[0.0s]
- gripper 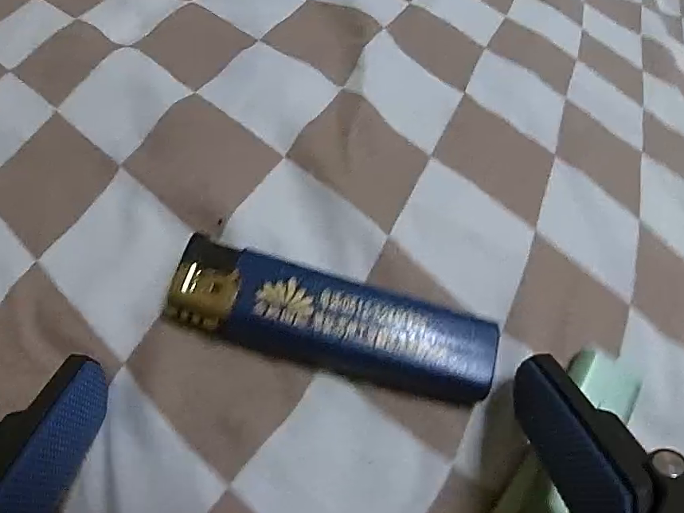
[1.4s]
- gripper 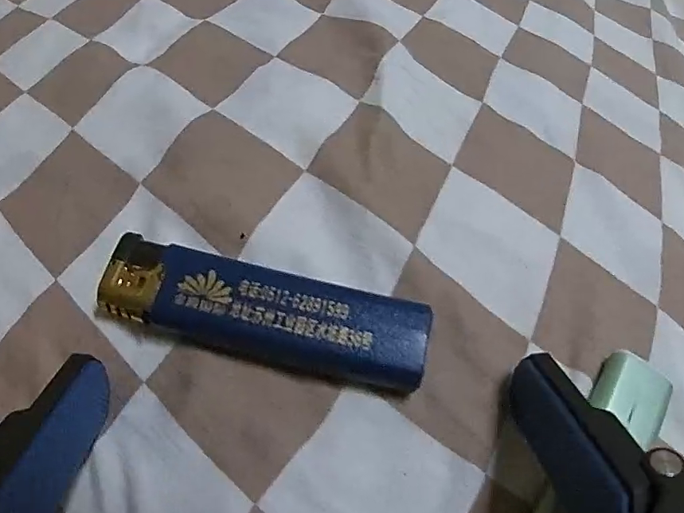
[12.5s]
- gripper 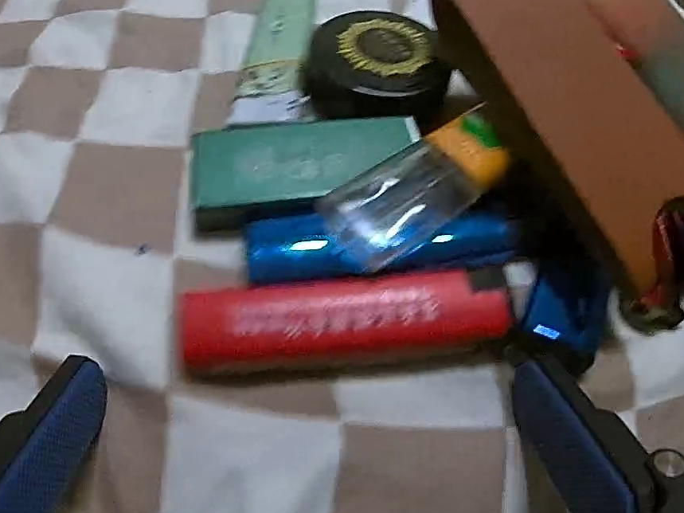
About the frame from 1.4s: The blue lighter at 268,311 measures 2.2 cm across.
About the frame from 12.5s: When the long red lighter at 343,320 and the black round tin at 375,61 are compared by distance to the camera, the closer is the long red lighter.
